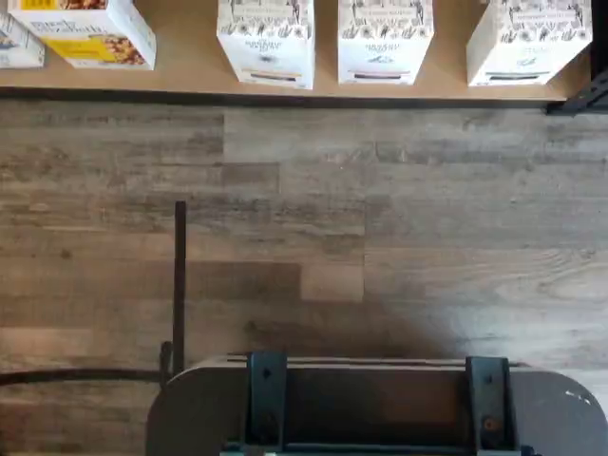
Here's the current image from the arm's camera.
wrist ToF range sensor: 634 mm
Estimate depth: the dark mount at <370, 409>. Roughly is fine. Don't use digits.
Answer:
sixty-two centimetres
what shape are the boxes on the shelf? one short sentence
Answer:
They are rectangular boxes with flat sides.
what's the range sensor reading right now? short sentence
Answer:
The wrist ToF range sensor reads 634 mm.
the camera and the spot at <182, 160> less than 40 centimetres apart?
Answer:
no
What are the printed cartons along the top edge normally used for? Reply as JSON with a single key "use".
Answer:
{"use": "packaging and holding products"}
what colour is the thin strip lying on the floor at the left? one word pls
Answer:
Black
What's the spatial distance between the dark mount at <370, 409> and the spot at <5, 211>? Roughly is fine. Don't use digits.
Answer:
seventy-four centimetres
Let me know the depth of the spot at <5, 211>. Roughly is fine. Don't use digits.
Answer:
one hundred centimetres
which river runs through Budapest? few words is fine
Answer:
The Danube
